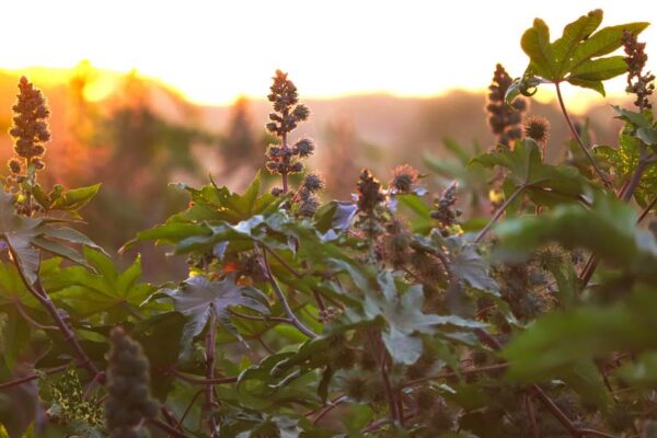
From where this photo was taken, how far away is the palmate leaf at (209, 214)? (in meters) 1.89 m
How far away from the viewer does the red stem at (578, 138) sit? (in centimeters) 193 cm
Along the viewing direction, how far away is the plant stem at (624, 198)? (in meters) 1.95 m
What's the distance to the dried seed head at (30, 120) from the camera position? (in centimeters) 204 cm
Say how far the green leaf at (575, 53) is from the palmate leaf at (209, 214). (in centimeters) 58 cm
